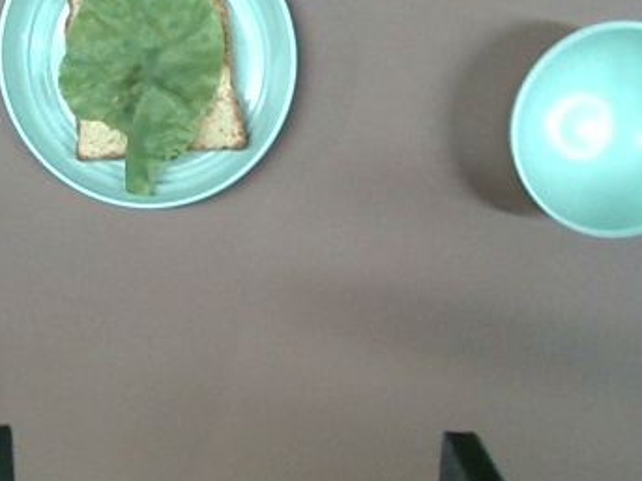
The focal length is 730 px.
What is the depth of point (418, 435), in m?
0.540
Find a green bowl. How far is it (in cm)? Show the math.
Location: (618, 113)
Opposite edges: (618, 21), (618, 236)
Apparent size = 236 − 21 = 215 px
True size ≈ 13.6 cm
Depth = focal length × true size ÷ apparent size = 730 × 13.6 ÷ 215 = 46.2 cm
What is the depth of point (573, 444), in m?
0.541
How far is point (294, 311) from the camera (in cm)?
52.7
